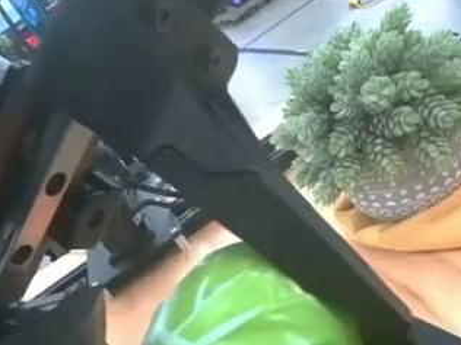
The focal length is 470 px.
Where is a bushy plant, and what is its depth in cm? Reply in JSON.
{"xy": [387, 83], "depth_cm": 28.1}
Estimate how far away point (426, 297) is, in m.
0.31
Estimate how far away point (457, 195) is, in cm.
32.5
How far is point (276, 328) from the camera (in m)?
0.09
